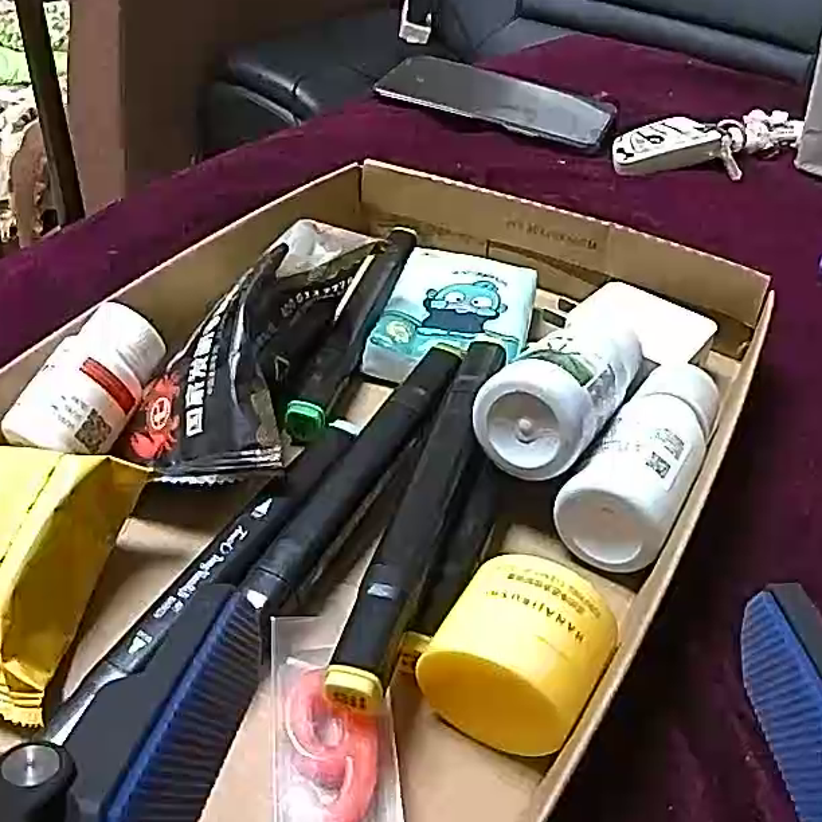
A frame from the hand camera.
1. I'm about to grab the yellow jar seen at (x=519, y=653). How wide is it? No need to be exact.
4 cm
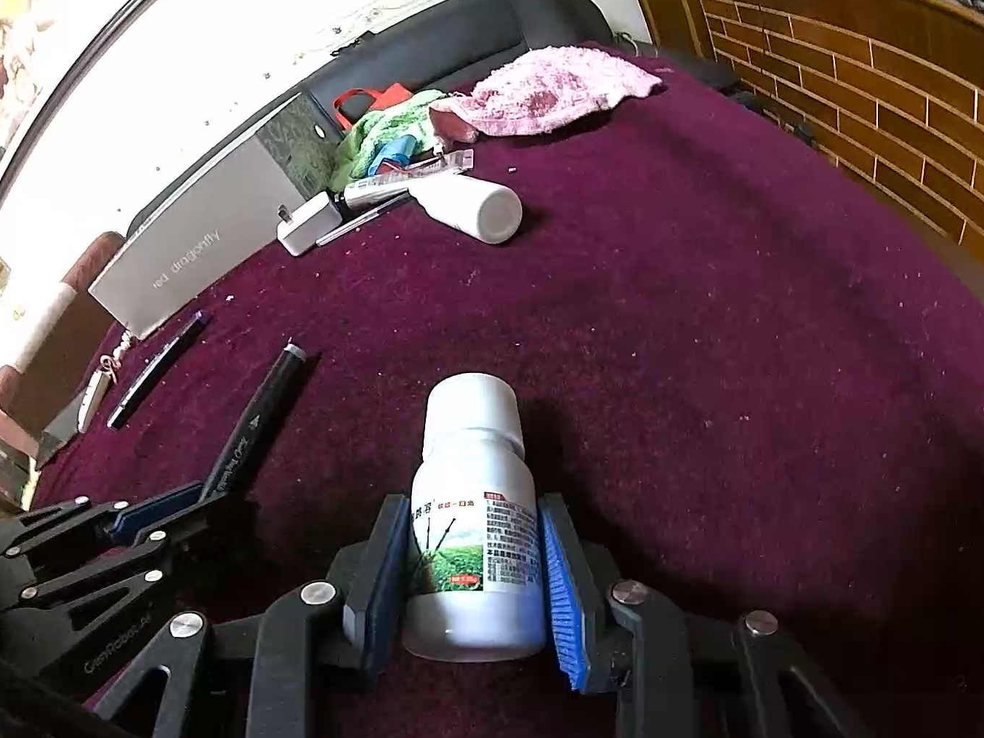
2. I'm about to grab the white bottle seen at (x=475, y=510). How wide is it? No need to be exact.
3 cm
